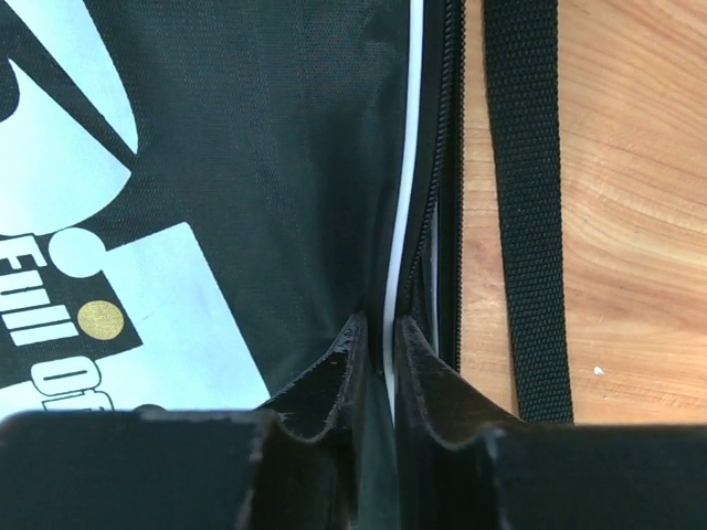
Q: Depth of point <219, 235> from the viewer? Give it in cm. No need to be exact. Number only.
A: 14
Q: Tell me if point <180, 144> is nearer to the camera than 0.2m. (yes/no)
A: yes
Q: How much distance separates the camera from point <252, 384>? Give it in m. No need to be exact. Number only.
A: 0.16
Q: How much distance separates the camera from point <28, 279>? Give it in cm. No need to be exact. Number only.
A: 15
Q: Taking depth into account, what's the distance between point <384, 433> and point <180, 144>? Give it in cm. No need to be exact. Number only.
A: 10
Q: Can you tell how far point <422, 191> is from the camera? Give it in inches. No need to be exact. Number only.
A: 5
